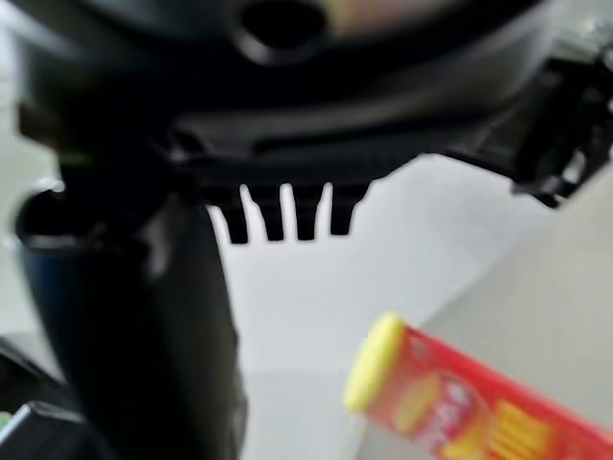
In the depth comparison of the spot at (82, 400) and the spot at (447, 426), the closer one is the spot at (82, 400).
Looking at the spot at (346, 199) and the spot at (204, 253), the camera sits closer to the spot at (204, 253).
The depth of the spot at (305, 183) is 78 mm.
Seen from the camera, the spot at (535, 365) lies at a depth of 376 mm.
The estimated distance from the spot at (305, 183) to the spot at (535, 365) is 459 mm.
